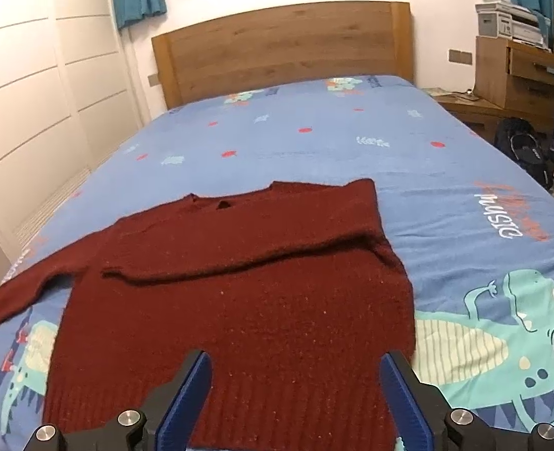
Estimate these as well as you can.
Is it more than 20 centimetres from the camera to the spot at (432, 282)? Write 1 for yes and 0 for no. 1
